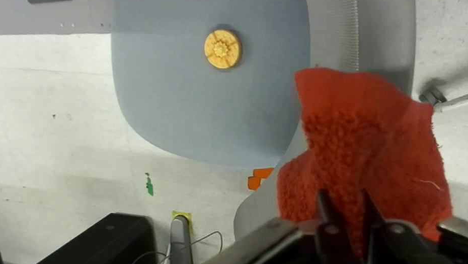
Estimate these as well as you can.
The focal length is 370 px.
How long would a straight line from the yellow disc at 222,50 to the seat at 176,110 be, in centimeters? around 17.3 cm
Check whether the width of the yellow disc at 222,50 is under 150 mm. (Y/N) Y
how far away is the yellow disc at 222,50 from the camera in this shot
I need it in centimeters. around 71.2 cm
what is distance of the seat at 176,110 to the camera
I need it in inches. around 31.3 in
